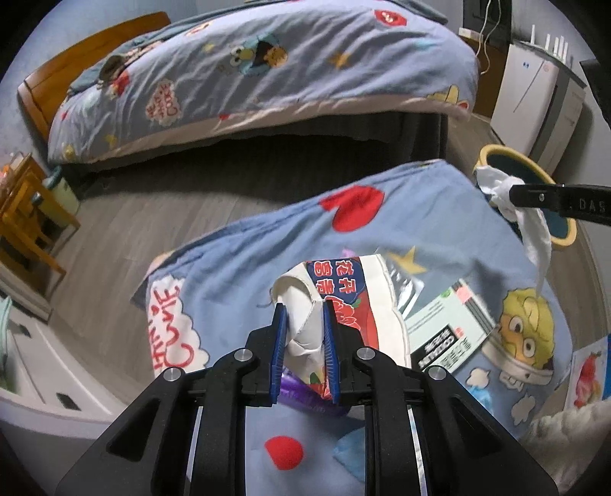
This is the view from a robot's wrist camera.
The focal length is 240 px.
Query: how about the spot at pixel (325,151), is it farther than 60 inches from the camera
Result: No.
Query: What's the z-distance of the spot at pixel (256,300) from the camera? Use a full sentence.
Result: The z-distance from the camera to the spot at pixel (256,300) is 9.6 inches.
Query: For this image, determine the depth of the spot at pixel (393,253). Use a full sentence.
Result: Seen from the camera, the spot at pixel (393,253) lies at a depth of 10.2 inches.
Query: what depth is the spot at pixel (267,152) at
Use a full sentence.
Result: Looking through the camera, the spot at pixel (267,152) is about 30.6 inches away.
